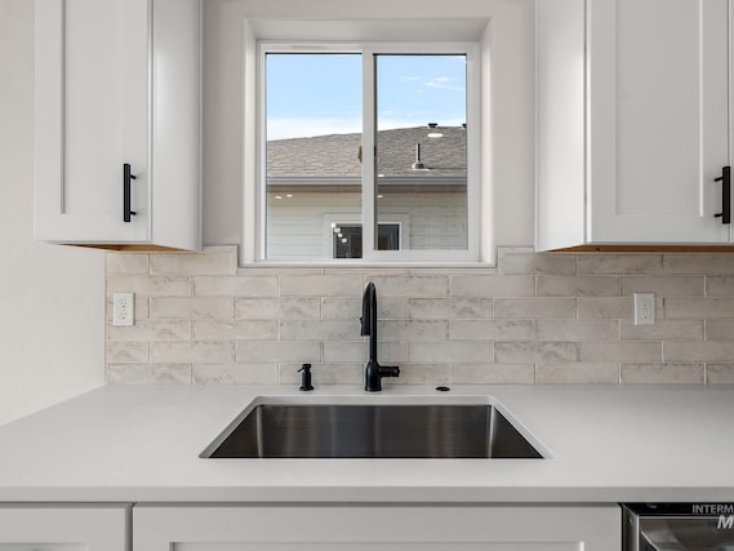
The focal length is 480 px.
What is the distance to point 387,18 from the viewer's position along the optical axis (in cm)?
175

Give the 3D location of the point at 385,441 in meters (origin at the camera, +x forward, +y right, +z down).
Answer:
(1.55, 0.06, 0.53)

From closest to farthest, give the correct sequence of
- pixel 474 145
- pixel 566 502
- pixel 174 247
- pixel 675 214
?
pixel 566 502
pixel 675 214
pixel 174 247
pixel 474 145

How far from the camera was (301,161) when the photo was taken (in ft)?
6.43

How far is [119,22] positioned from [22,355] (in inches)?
47.1

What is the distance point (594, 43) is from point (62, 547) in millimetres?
1686

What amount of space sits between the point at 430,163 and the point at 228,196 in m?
0.78

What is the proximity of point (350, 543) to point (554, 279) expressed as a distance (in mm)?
1150

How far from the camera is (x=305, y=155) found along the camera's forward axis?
1.96 m

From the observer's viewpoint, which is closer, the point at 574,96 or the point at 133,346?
the point at 574,96

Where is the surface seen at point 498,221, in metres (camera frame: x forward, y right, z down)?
(1.73, 0.47, -0.19)

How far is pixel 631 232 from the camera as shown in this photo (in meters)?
1.28

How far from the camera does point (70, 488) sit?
91cm

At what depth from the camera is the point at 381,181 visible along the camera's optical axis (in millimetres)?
1921

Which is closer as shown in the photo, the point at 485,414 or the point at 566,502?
the point at 566,502

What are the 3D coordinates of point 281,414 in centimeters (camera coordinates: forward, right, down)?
(157, -27, 45)

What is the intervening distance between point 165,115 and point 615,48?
50.3 inches

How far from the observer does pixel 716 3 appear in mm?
1276

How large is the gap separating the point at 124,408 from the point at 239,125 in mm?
1013

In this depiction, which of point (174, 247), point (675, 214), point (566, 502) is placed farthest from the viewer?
point (174, 247)

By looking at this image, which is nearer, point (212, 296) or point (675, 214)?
point (675, 214)

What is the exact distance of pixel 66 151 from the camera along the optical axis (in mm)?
1332

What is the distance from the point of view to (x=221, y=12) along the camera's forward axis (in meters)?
1.74
